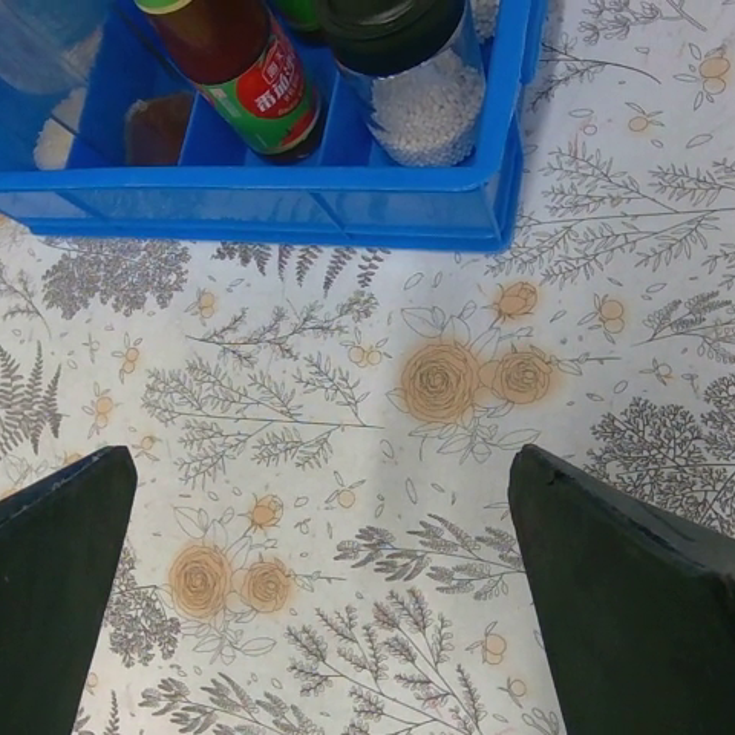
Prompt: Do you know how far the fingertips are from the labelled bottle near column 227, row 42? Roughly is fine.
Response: The separation between the fingertips and the labelled bottle near column 227, row 42 measures 23 cm.

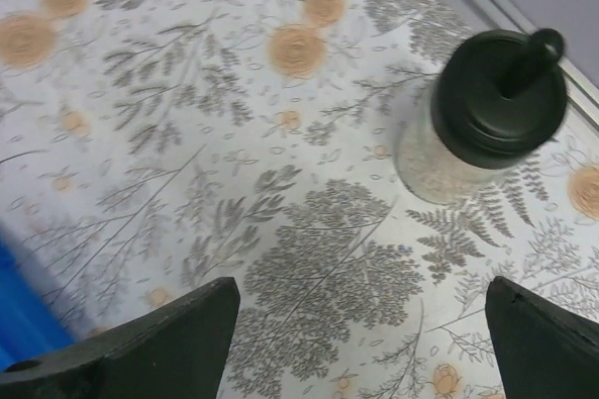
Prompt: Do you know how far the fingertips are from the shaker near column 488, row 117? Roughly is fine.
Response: The separation between the fingertips and the shaker near column 488, row 117 measures 10 cm.

